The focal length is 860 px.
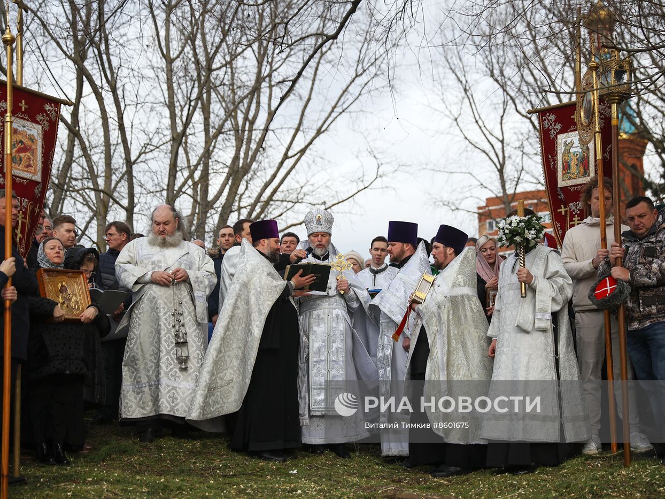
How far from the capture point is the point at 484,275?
876 centimetres

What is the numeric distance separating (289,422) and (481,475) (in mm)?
1947

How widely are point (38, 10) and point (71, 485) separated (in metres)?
6.53

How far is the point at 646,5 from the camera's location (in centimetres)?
708

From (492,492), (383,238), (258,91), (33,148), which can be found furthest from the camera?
(258,91)

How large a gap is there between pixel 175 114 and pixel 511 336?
10593mm

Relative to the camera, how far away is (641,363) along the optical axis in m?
7.36

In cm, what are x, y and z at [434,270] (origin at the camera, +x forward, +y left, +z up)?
(902, -107, -22)

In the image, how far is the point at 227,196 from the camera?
18495 mm

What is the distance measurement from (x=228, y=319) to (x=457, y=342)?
88.2 inches

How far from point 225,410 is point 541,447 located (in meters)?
2.94

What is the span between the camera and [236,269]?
8.83m

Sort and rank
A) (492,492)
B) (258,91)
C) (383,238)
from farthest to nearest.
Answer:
(258,91) → (383,238) → (492,492)

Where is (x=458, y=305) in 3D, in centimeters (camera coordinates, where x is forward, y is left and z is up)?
(807, -119, -52)

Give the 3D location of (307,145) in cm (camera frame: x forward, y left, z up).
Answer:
(1973, 57, 240)

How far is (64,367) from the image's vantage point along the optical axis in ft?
24.1

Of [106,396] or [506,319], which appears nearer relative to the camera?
[506,319]

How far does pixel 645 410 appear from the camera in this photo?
766 cm

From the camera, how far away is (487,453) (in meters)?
7.43

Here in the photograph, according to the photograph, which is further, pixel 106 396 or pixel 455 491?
pixel 106 396

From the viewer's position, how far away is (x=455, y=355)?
26.0 ft

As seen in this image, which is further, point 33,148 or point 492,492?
point 33,148

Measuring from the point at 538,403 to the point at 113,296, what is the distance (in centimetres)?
398
